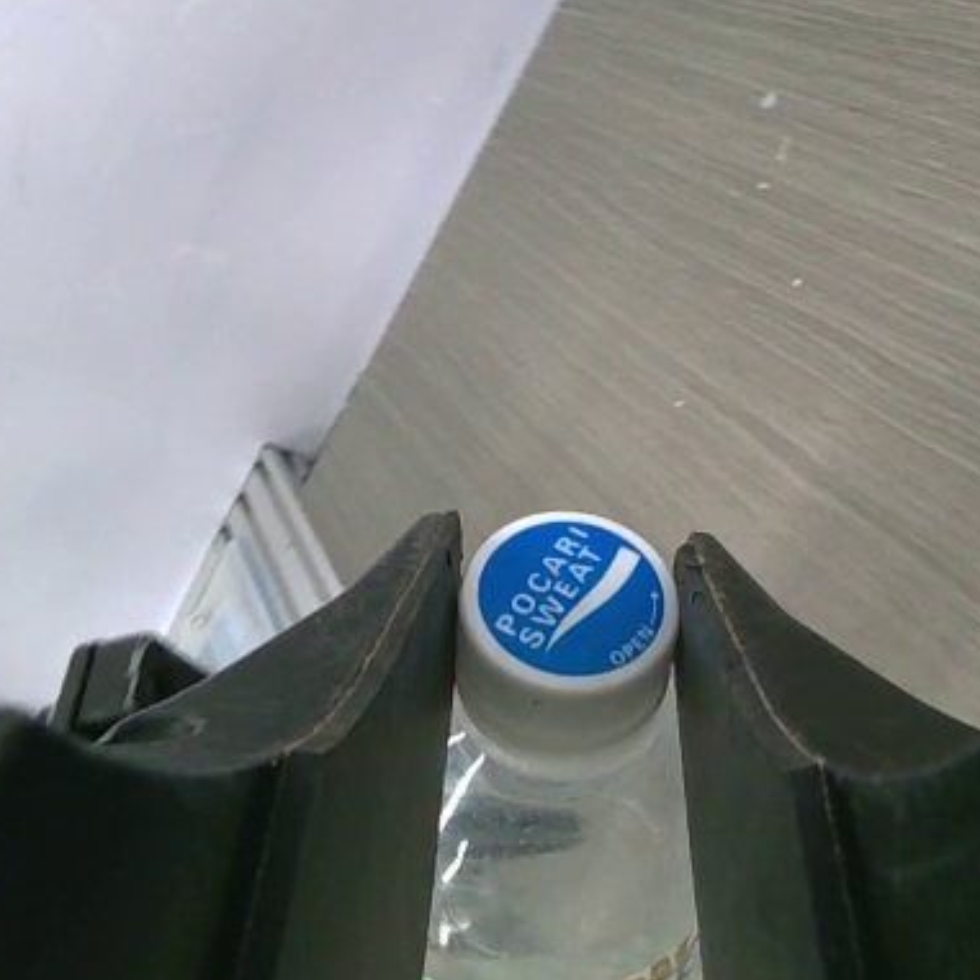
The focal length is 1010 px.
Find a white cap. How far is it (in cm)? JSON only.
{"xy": [567, 595], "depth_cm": 13.1}
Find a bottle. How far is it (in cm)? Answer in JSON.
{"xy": [562, 929], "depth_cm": 14.7}
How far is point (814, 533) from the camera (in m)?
0.37
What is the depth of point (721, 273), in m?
0.44
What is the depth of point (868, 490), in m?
0.36
